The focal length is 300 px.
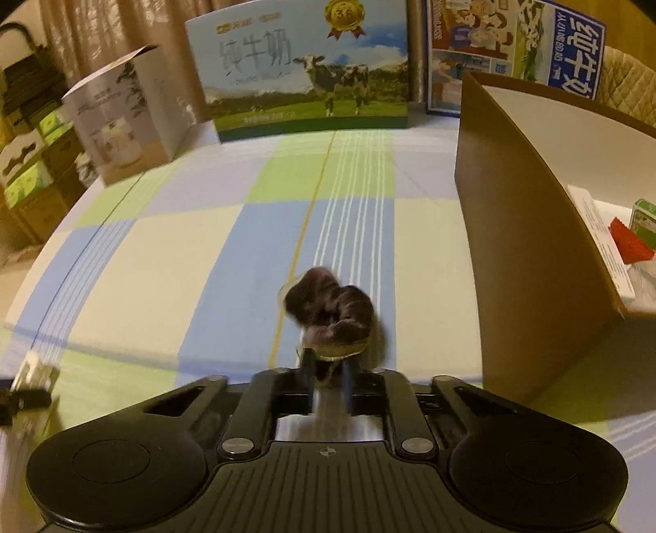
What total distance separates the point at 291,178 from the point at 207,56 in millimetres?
217

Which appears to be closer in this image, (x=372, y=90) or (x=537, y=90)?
(x=537, y=90)

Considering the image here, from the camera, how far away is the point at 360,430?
0.154 meters

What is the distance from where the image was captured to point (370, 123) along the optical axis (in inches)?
14.44

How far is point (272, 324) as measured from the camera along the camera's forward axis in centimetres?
20.4

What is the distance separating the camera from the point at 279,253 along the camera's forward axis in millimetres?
245

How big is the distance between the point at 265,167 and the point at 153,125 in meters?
0.193

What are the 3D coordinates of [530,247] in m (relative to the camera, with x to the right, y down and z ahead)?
(0.086, -0.016, 0.108)

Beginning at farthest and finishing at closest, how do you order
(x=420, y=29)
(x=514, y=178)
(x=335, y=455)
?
1. (x=420, y=29)
2. (x=514, y=178)
3. (x=335, y=455)

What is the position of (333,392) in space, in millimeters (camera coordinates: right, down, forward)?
(4, 62, 169)

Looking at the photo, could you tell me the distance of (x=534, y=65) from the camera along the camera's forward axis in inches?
10.67

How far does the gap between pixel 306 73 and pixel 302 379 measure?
36.7cm

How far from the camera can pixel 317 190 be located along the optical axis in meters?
0.295

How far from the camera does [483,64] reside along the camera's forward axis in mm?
306

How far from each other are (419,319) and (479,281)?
0.051 m

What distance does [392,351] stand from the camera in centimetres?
18.1

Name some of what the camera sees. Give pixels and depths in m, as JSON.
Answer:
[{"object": "pale jar", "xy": [118, 119], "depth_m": 0.314}, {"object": "green meadow", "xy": [273, 120], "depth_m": 0.374}]

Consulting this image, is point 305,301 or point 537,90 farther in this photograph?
point 537,90
